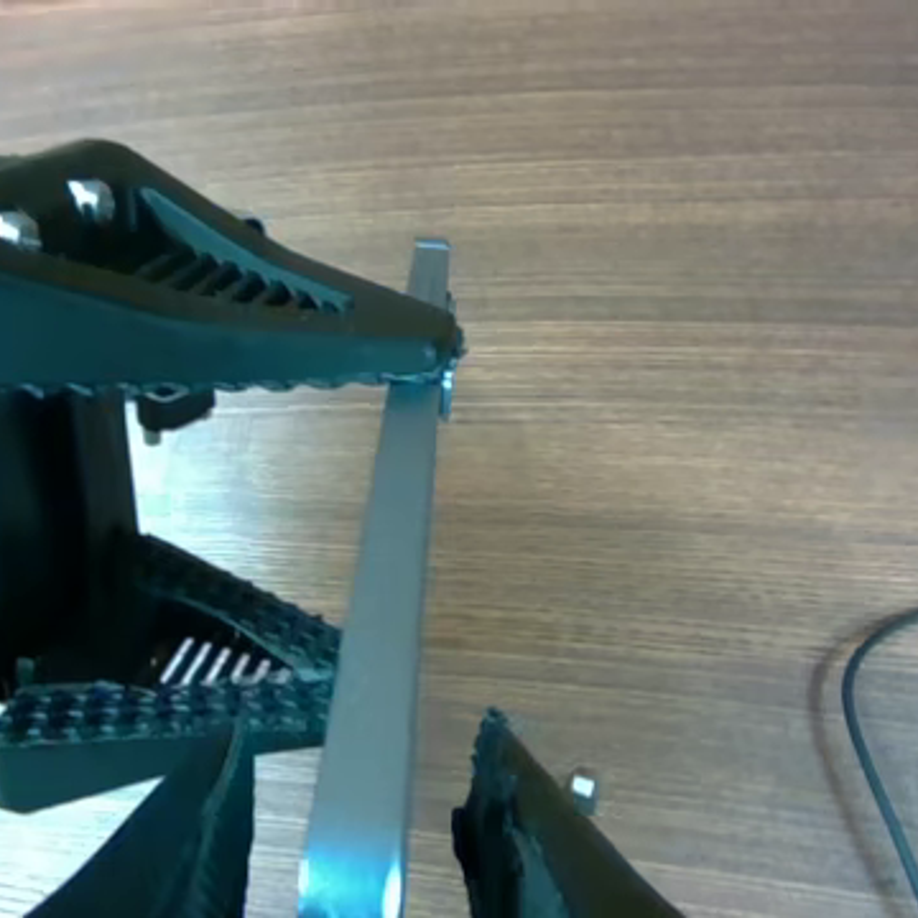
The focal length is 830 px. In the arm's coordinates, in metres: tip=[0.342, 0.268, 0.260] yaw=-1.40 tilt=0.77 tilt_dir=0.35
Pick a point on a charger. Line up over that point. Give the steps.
Charger: at (850, 689)
Spot straight below the gripper: (359, 759)
Offset right in the image: about 0.153 m
Offset up in the image: about 0.022 m
Image right, in the arm's axes = (cos(yaw), sin(yaw)) = (cos(-1.40), sin(-1.40)) = (0.170, -0.985)
Image up, in the arm's axes = (-sin(yaw), cos(yaw)) = (0.985, 0.170)
Move = offset right * image right + offset up * image up = 0.153 * (0.170, -0.985) + 0.022 * (0.985, 0.170) = (0.048, -0.147) m
Goal = tip + move = (0.342, 0.268) + (0.048, -0.147) = (0.390, 0.121) m
Length of the move = sqrt(0.048^2 + (-0.147)^2) = 0.155 m
Already lined up (within 0.02 m)? 0.155 >= 0.02, so no
